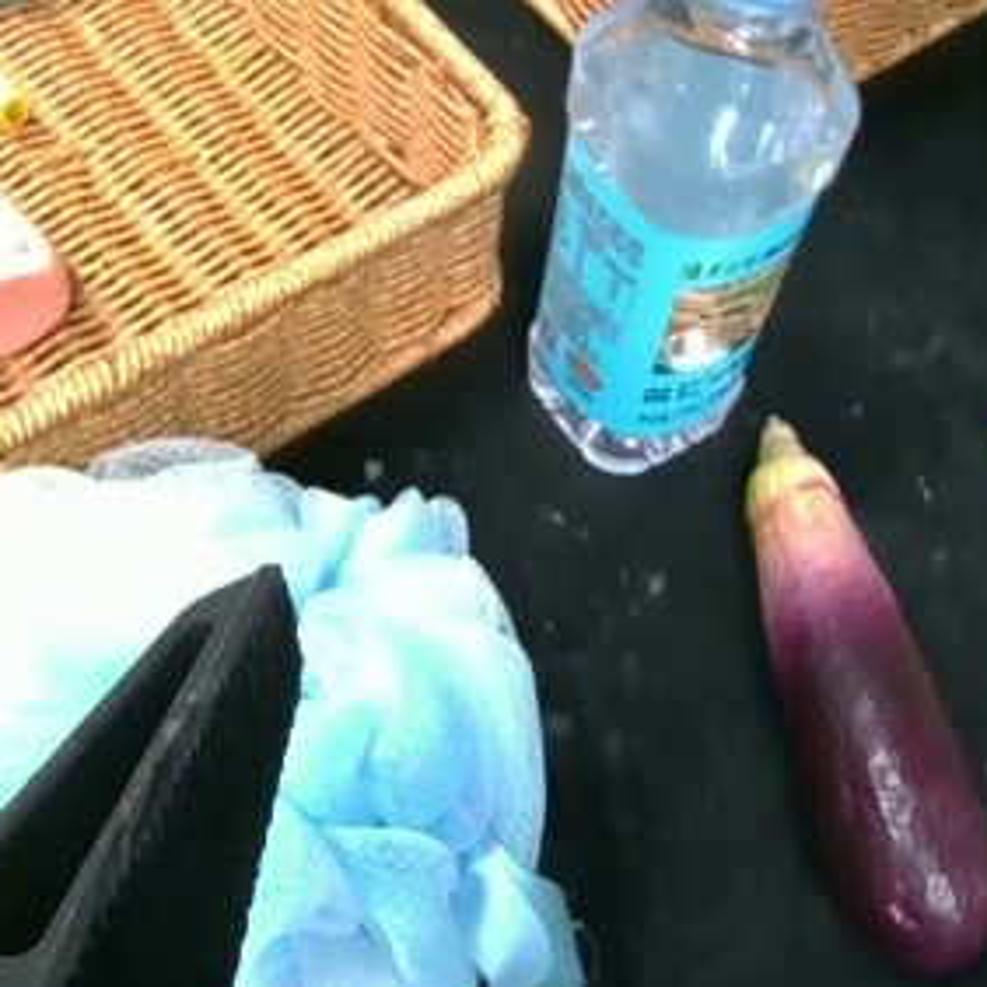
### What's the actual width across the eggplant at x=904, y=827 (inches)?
1.5 inches, roughly.

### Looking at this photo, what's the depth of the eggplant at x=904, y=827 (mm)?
282 millimeters, roughly.

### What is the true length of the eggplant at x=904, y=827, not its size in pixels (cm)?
Somewhere around 16.2 centimeters.

